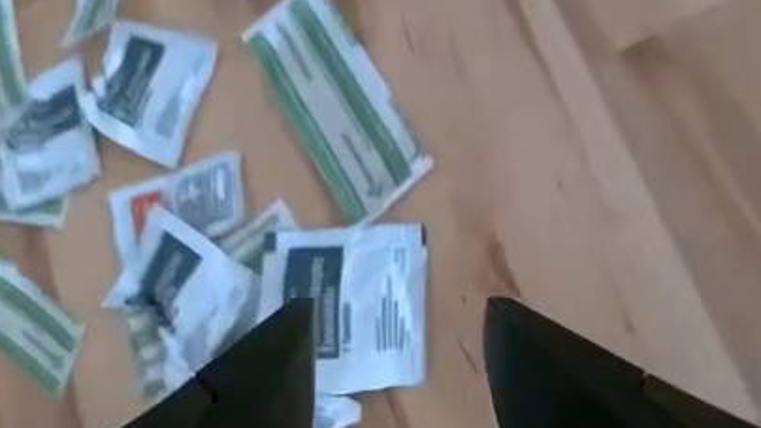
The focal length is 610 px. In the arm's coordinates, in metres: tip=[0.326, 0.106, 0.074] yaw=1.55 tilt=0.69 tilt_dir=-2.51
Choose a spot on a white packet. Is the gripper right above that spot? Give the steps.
White packet: at (358, 308)
Where the gripper would land: (508, 319)
Offset right in the image ≈ -0.045 m
Offset up in the image ≈ 0.003 m
Image right, in the arm's axes = (cos(yaw), sin(yaw)) = (cos(1.55), sin(1.55)) = (0.021, 1.000)
Image up, in the arm's axes = (-sin(yaw), cos(yaw)) = (-1.000, 0.021)
Move = offset right * image right + offset up * image up = -0.045 * (0.021, 1.000) + 0.003 * (-1.000, 0.021) = (-0.004, -0.045) m
Goal = tip + move = (0.326, 0.106) + (-0.004, -0.045) = (0.322, 0.061) m
Length of the move = sqrt((-0.004)^2 + (-0.045)^2) = 0.045 m
Lined up (within 0.02 m)? 0.045 >= 0.02, so no
